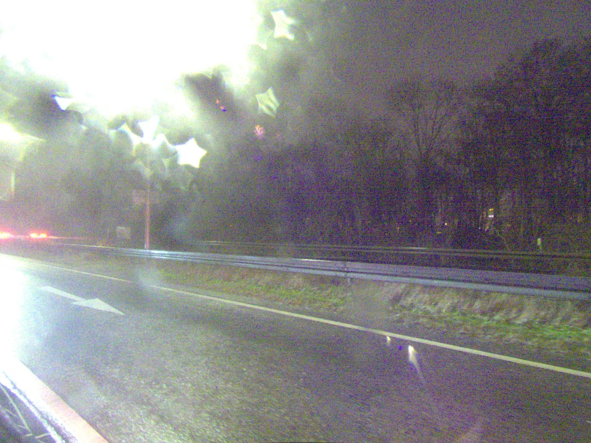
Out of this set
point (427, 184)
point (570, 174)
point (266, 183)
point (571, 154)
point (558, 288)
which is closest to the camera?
point (558, 288)

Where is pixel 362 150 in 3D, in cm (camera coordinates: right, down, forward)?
(456, -468, 2493)

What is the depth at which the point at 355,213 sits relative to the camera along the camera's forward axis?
83.2ft

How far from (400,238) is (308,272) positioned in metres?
14.0

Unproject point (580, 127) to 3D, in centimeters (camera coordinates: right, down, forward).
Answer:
(1851, -592, 2338)

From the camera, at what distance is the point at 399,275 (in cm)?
646

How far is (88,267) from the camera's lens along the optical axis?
14.1 metres

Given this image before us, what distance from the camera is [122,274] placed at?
11.6 meters

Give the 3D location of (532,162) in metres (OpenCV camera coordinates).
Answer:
(14.52, -3.50, 22.18)

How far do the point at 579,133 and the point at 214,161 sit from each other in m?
31.8

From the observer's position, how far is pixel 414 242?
24.3 metres

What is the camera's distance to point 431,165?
39814 mm

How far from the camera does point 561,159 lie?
82.2ft

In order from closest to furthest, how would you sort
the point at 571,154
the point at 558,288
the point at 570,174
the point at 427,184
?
the point at 558,288, the point at 570,174, the point at 571,154, the point at 427,184

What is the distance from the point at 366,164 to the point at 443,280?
728 inches

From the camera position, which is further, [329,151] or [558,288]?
[329,151]

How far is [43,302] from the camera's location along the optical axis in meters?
7.62

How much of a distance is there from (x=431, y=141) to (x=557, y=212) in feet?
57.0

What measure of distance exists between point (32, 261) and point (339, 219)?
55.1 ft

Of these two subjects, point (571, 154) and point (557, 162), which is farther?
point (571, 154)

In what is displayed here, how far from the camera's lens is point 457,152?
5300cm

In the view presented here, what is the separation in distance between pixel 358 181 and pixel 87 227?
51.0m

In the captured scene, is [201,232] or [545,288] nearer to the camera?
[545,288]
